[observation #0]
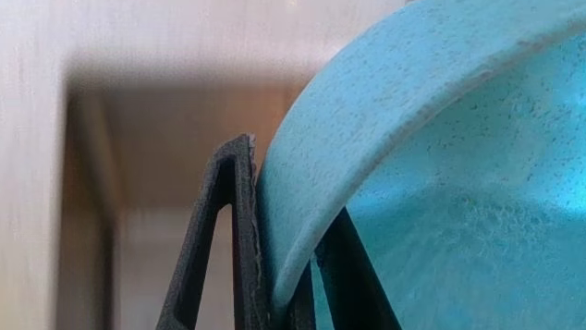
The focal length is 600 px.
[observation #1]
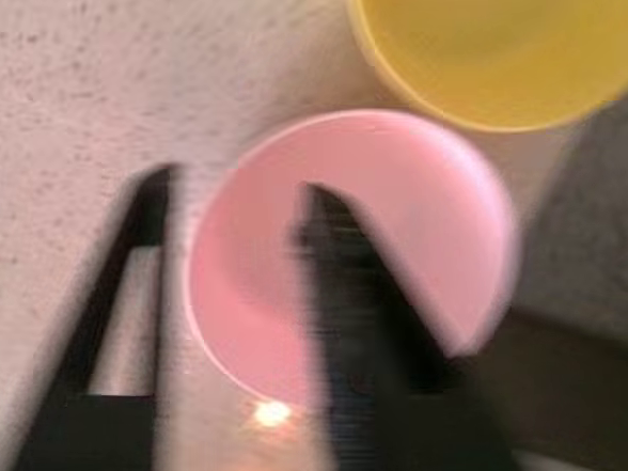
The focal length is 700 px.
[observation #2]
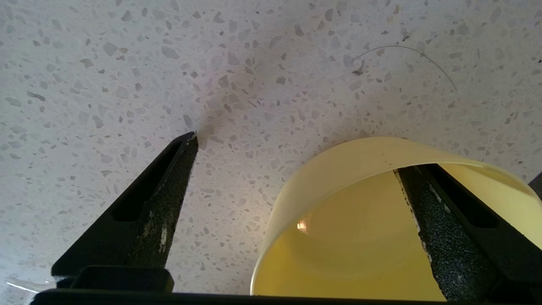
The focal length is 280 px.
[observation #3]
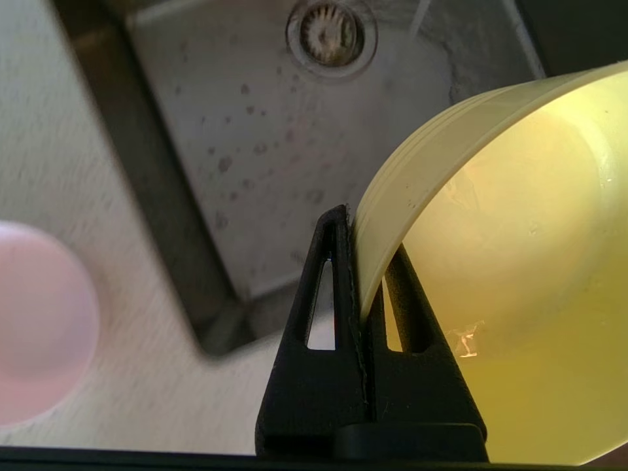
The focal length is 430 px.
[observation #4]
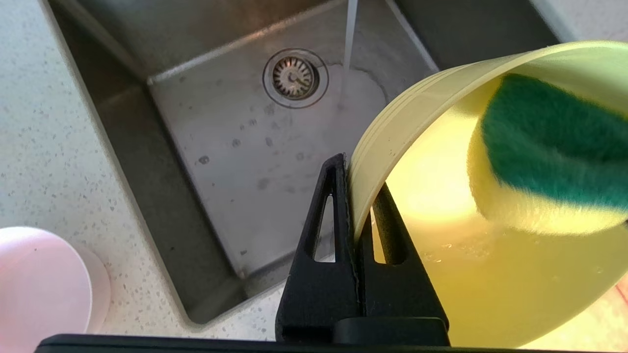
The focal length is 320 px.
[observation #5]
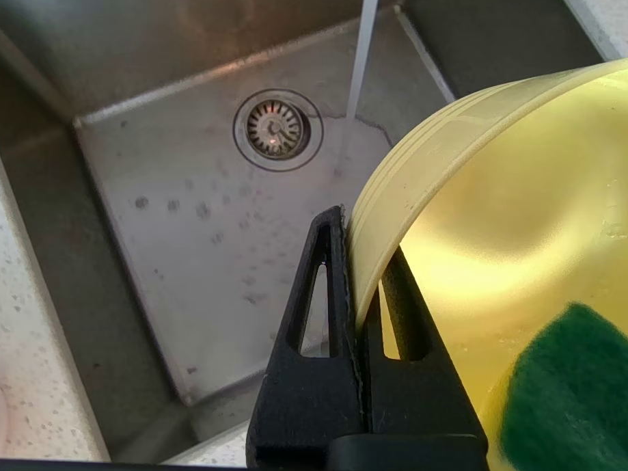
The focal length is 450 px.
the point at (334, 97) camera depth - 60cm
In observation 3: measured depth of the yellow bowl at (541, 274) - 18cm
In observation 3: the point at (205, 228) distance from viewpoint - 52cm
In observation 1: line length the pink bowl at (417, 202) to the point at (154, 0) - 13cm
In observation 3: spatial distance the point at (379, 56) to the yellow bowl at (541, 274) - 44cm
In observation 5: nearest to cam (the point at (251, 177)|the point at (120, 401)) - the point at (120, 401)
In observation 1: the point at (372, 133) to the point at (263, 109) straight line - 4cm
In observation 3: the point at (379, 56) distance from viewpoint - 54cm
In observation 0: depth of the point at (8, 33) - 35cm
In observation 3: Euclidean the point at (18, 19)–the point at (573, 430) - 41cm
